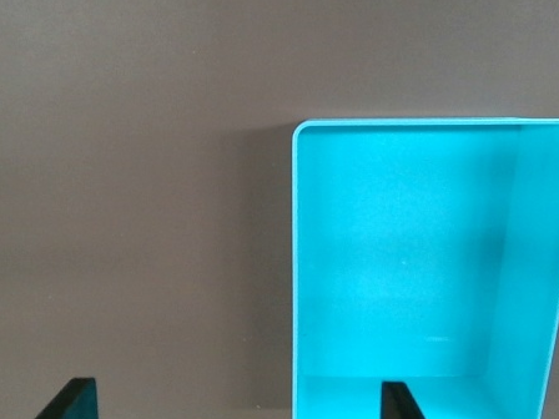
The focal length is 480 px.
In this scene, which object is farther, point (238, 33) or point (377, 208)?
point (377, 208)

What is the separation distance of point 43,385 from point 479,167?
557 millimetres

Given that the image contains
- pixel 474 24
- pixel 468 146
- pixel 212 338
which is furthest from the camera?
pixel 212 338

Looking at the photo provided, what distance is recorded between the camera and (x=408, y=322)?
1.788 ft

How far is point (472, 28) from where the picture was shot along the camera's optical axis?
46.3 cm

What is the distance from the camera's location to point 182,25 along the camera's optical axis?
0.462m

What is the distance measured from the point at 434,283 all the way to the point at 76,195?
39.9 centimetres

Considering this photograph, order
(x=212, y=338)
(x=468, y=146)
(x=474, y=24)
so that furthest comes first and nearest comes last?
(x=212, y=338), (x=468, y=146), (x=474, y=24)

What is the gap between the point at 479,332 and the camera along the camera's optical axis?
0.548m

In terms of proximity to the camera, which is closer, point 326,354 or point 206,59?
point 206,59

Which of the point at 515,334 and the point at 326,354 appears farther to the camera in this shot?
the point at 326,354

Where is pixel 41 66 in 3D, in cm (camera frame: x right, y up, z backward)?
(-23.4, 14.1, -47.2)

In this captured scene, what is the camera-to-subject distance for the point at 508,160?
497mm

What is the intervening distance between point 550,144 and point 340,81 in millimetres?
202

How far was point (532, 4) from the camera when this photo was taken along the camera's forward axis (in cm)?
45.8

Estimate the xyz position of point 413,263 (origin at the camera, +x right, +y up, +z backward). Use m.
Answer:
(0.146, -0.059, -0.527)

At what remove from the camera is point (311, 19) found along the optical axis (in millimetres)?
461

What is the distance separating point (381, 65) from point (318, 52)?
0.062m

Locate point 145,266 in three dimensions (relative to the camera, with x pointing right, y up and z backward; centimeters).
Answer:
(-14.7, -6.3, -52.8)

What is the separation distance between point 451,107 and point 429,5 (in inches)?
3.91

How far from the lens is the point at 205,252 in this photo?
1.719 feet

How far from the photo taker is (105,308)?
1.778ft

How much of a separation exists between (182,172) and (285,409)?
1.015 ft
